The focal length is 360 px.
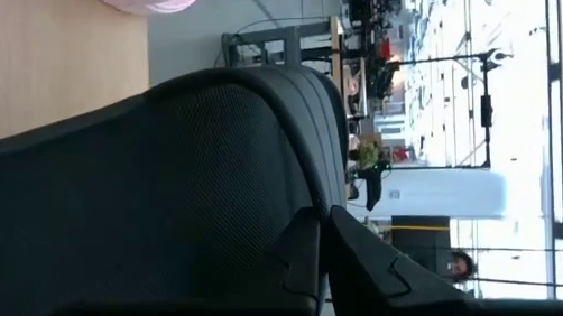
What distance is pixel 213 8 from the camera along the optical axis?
8.165 ft

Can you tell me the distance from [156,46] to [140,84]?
1.793m

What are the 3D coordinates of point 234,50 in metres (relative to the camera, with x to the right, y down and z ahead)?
(-0.352, -0.811, 2.753)

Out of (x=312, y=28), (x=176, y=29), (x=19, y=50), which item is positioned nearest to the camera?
(x=19, y=50)

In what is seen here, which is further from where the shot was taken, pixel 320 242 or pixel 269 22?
pixel 269 22

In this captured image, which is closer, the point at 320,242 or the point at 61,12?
the point at 320,242

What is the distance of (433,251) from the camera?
2.276 m

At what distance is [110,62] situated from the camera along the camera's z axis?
0.219 meters

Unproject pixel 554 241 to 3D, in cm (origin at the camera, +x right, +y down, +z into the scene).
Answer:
(231.8, 70.9, 300.6)

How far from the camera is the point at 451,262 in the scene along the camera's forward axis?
7.347 feet

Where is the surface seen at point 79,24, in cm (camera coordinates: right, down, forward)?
(-11.0, -7.3, 19.7)

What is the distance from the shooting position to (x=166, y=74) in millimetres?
1943

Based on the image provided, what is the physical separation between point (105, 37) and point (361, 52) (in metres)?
2.575

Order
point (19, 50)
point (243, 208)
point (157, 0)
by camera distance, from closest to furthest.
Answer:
point (243, 208)
point (19, 50)
point (157, 0)

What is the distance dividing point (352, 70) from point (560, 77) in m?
1.660

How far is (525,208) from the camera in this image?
123.13 inches

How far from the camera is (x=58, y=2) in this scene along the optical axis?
0.186 m

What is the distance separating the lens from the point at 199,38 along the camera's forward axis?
228.8 centimetres

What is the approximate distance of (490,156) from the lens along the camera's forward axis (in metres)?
2.835

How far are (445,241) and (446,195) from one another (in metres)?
0.942

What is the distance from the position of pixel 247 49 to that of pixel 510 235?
2821 millimetres

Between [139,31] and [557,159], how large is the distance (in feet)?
11.750

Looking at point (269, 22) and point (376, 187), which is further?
point (269, 22)
